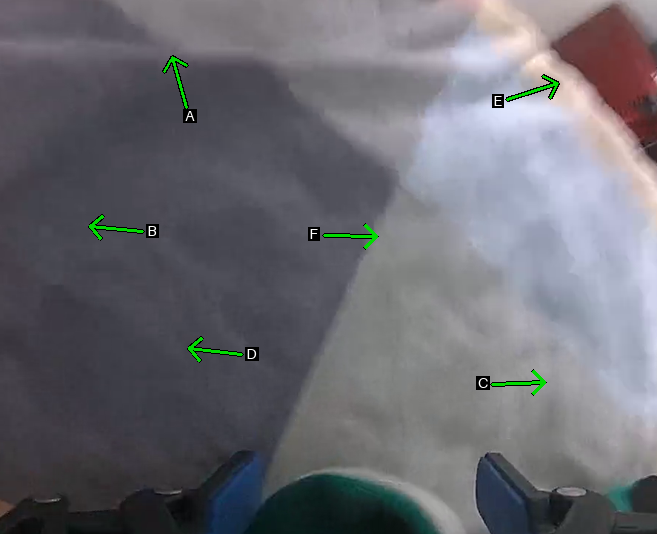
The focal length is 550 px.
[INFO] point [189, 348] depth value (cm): 15.4
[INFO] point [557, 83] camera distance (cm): 34.7
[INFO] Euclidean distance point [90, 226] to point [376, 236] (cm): 10.3
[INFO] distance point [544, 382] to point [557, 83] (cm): 21.9
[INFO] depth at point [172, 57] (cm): 17.9
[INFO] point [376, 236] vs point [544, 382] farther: point [544, 382]
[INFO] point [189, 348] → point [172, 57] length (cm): 10.1
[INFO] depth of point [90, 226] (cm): 14.8
